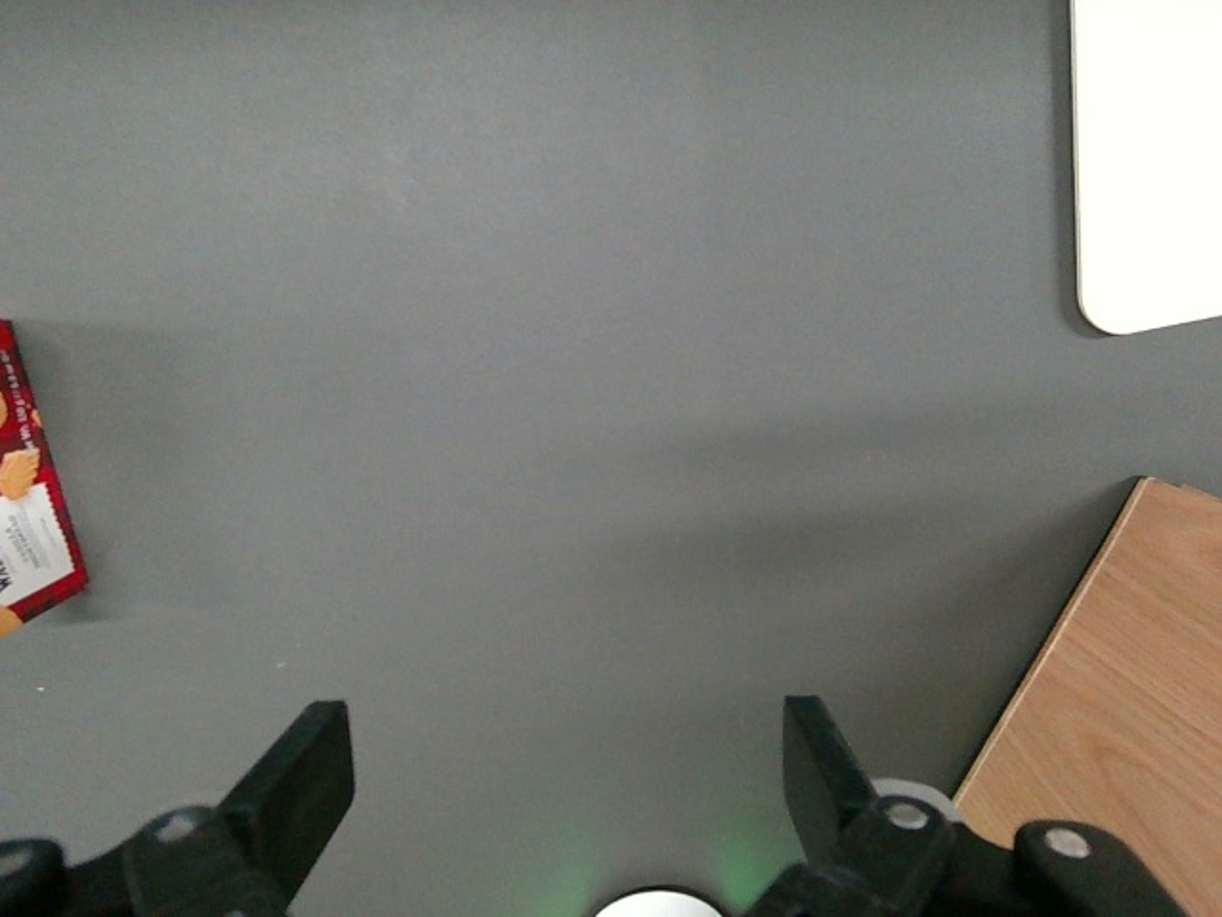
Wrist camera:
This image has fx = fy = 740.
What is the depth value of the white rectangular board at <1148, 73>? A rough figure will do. Approx. 49 cm.
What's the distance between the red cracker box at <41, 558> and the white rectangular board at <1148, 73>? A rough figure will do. Approx. 85 cm.
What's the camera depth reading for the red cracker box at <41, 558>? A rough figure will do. Approx. 55 cm.
